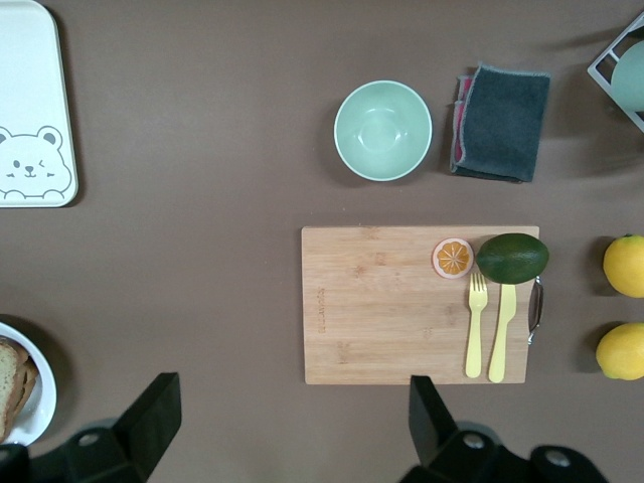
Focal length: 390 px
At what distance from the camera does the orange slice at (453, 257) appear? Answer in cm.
~54.5 cm.
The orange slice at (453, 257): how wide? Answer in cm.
~5.6 cm.
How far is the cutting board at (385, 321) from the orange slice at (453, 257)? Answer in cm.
~13.4 cm.
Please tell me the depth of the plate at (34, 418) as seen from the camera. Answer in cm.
~58.9 cm.
